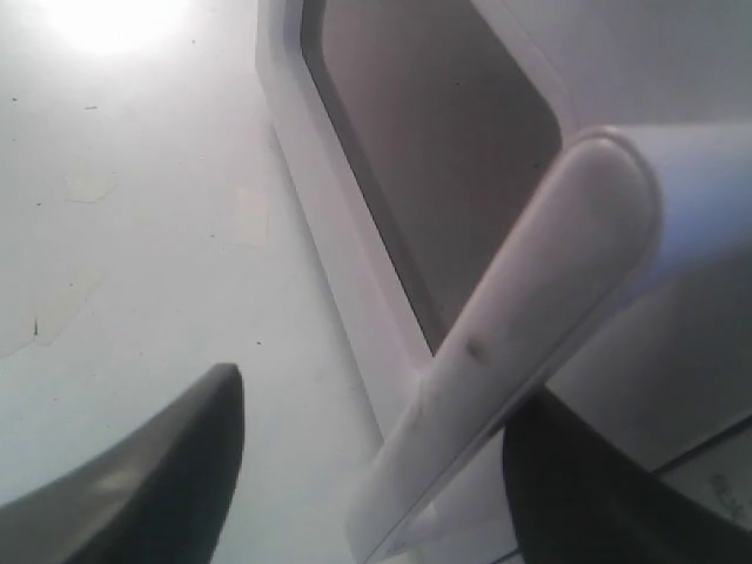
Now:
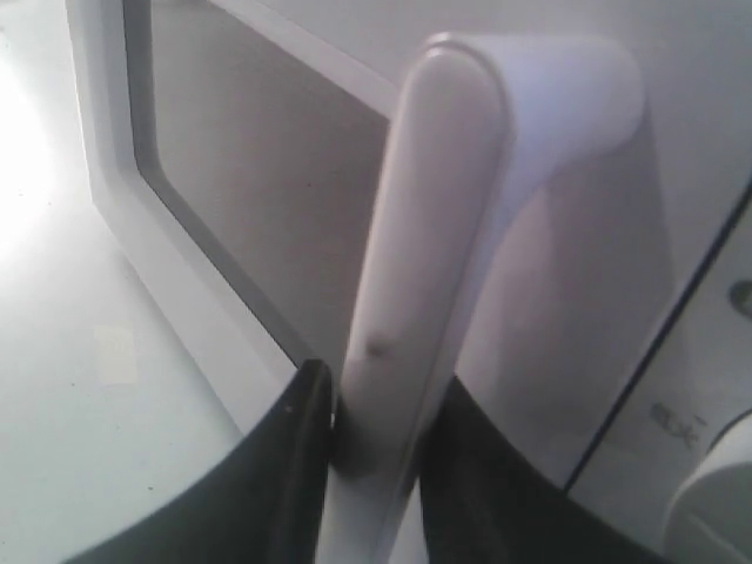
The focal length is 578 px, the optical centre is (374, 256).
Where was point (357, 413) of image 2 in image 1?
moved
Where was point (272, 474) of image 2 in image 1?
on the gripper
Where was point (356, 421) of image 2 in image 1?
moved
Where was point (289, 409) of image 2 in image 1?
on the gripper
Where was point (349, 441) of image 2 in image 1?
moved
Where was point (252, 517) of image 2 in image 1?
on the gripper
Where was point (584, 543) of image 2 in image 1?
on the gripper
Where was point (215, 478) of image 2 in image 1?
on the gripper
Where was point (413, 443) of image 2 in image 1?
on the gripper
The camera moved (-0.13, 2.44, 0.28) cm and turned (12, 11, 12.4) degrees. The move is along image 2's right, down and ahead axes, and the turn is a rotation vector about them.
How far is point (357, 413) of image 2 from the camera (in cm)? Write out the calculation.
Same point in image 1: it moved, so can't triangulate
Depth by eye ≈ 10.0 cm
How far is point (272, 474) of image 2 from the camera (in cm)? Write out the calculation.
Same point in image 1: it moves with the camera, so can't triangulate
Depth by eye ≈ 7.6 cm
